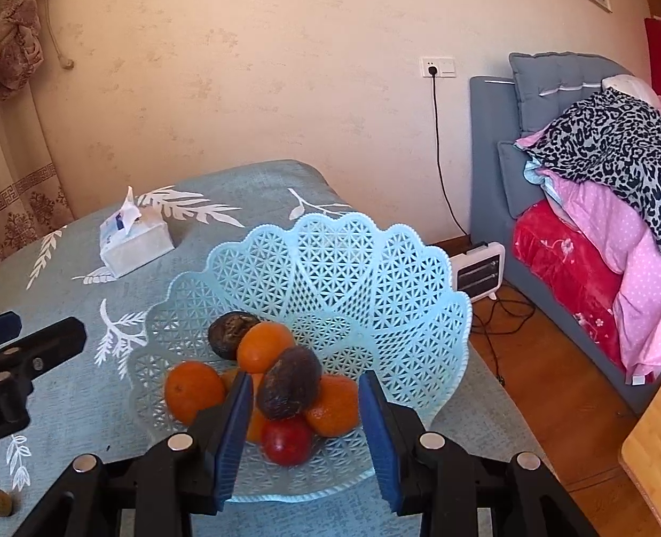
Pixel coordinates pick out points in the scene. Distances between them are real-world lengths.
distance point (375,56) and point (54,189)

Estimated: 1297 mm.

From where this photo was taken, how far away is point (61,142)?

It's 844 mm away.

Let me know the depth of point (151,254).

That's 376 mm.

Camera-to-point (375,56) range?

Looks like 1069 mm.

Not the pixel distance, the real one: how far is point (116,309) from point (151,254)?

I'd say 95 mm.

